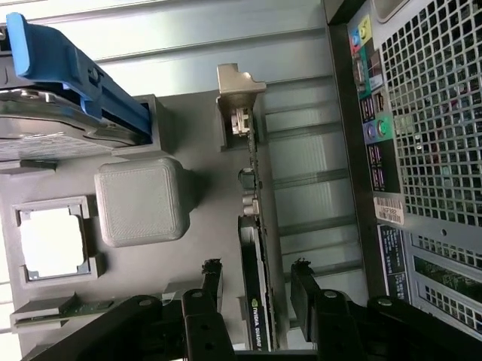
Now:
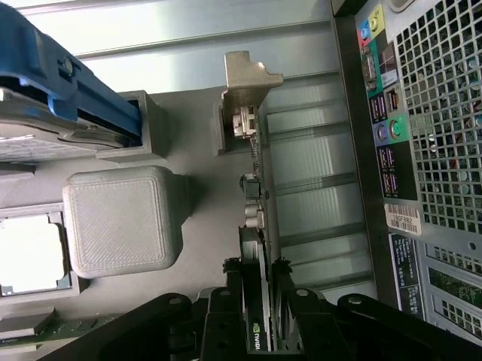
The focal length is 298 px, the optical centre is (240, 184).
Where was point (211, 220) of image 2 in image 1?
[214, 212]
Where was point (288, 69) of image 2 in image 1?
[286, 73]
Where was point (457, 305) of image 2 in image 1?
[437, 289]
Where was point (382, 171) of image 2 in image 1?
[371, 167]
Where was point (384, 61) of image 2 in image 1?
[372, 66]
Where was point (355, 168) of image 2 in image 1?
[346, 164]
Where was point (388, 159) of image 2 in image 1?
[377, 156]
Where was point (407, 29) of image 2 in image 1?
[390, 39]
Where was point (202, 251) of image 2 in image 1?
[206, 240]
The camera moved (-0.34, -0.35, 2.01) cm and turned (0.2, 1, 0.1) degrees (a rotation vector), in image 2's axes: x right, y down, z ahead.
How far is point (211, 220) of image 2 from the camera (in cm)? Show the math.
In image 1: (214, 212)
Lens distortion: small
With the camera's turn undone = (214, 212) rotated by (-0.2, -1, -0.1) degrees = (209, 213)
Shift in y = 213 - 220 = -7 px, too small to triangulate
Depth by eye ≈ 22.2 cm
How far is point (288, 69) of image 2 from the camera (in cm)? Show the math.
In image 1: (286, 73)
Lens distortion: small
With the camera's turn undone = (286, 73) rotated by (-0.2, -1, -0.1) degrees = (280, 74)
Shift in x = 280 - 288 = -8 px, too small to triangulate
Depth by eye ≈ 22.3 cm
